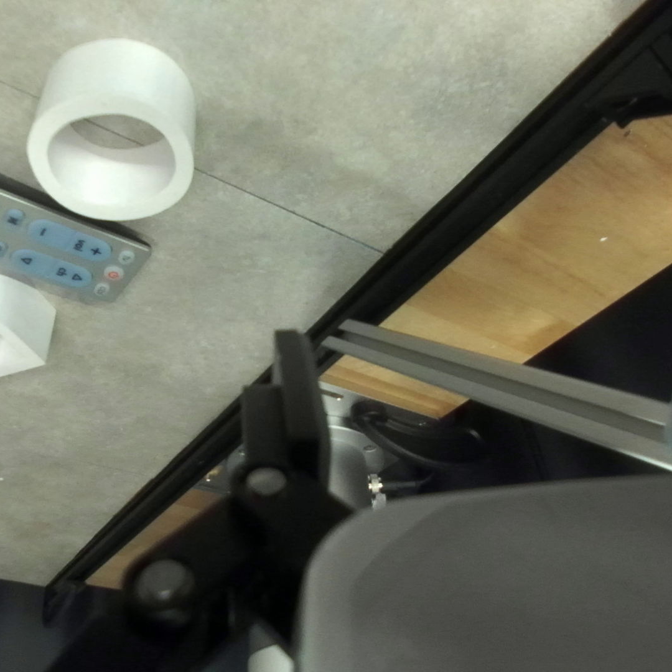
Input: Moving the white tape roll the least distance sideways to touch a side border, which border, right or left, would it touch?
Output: left
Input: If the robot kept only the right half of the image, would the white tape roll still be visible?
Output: no
